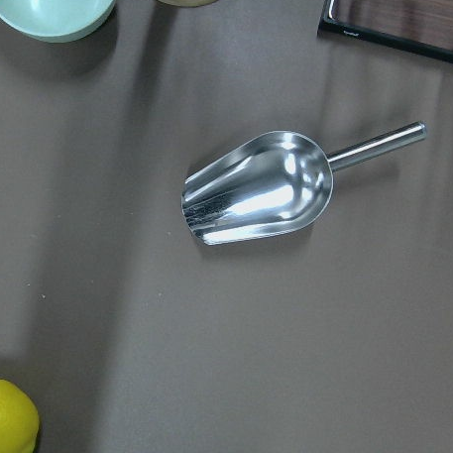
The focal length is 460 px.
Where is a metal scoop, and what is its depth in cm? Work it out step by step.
Pixel: (267, 189)
Edge pixels: (285, 132), (323, 209)
Size in the image = sqrt((323 - 285)^2 + (209 - 132)^2) = 86 px
Actual size: about 8.2 cm
Depth = focal length * actual size / size in the image = 460 * 8.2 / 86 = 43.9 cm
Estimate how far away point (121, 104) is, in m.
0.48
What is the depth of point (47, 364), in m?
0.46
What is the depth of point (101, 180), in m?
0.47
